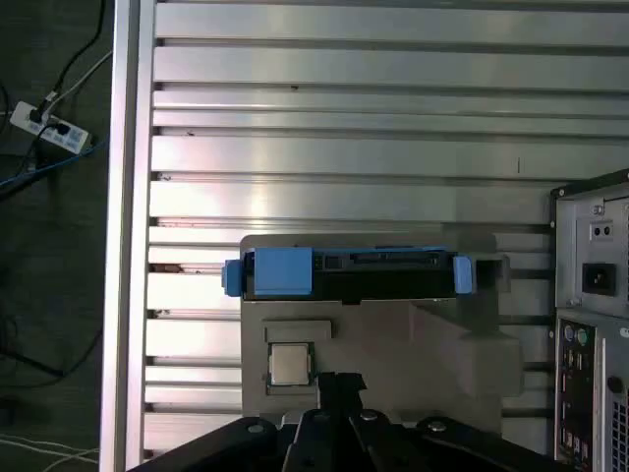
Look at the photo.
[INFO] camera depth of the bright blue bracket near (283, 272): 17.6 centimeters
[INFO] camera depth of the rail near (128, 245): 34.1 centimeters
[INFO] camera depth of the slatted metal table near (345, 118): 34.2 centimeters
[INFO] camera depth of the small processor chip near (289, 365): 31.5 centimeters
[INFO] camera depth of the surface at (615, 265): 28.2 centimeters
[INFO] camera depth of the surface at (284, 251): 17.7 centimeters
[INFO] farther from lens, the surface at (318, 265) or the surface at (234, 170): The surface at (234, 170)
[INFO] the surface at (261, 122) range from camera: 34.2 centimeters
